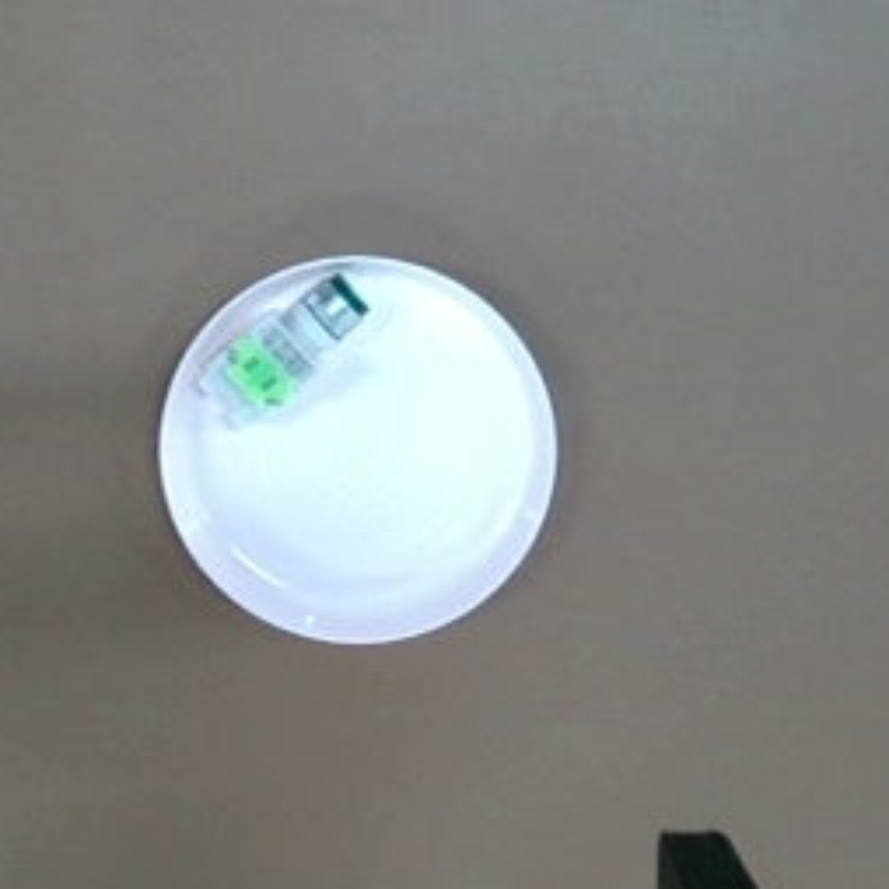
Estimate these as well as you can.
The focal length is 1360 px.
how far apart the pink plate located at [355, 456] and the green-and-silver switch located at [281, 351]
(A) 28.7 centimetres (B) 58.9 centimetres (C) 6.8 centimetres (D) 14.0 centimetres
C
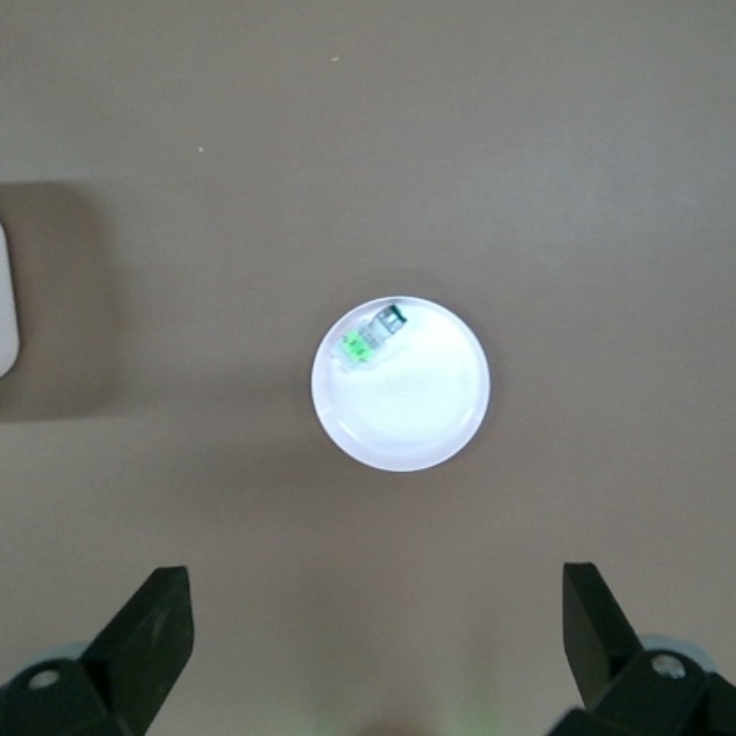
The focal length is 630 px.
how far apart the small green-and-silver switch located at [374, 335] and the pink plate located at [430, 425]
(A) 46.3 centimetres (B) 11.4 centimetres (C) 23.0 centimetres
B
